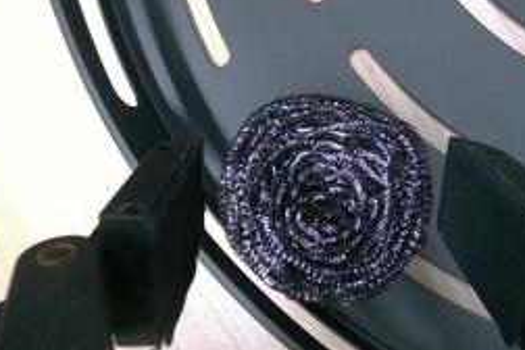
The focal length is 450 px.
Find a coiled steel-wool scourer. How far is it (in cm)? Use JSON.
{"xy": [328, 196], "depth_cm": 9.5}
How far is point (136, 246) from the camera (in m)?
0.067
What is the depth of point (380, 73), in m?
0.152
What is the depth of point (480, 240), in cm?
8.6
